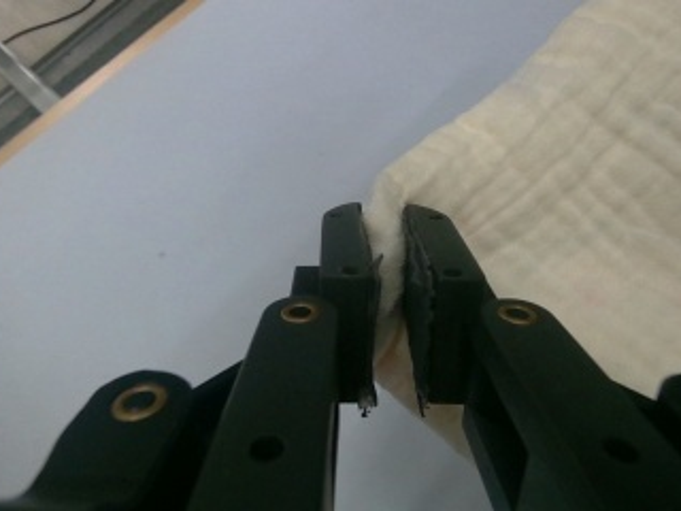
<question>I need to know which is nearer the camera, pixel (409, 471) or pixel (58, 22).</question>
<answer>pixel (409, 471)</answer>
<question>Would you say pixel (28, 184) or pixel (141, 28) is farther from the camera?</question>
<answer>pixel (141, 28)</answer>
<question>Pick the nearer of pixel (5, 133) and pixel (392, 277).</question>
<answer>pixel (392, 277)</answer>
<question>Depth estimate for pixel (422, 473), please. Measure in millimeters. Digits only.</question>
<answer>165</answer>
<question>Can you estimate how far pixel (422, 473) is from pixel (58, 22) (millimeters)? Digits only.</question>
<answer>1723</answer>
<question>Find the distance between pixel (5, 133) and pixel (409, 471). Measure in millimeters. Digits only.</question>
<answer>1454</answer>
